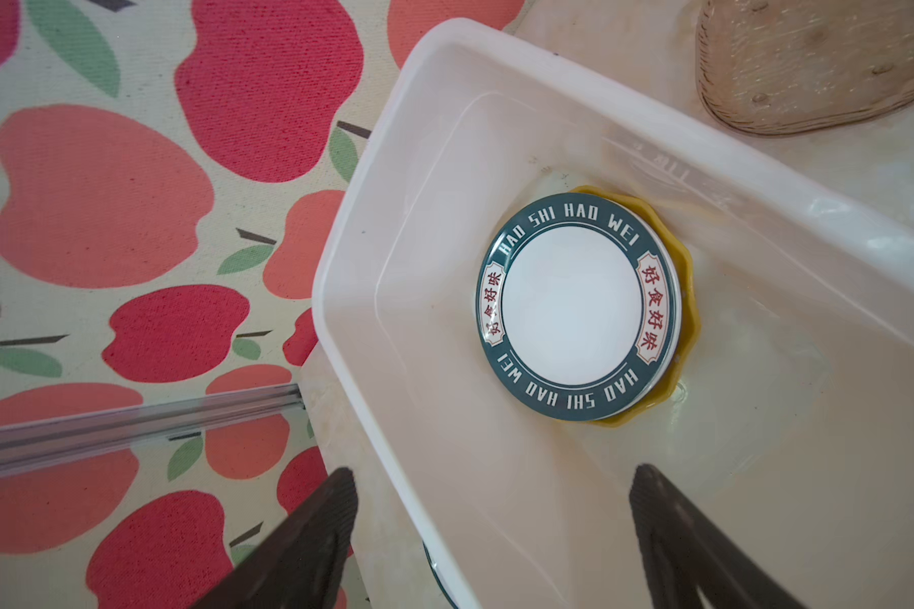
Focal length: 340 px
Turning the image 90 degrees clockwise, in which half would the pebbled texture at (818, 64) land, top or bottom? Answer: Bottom.
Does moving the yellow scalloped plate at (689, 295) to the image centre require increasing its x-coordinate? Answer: No.
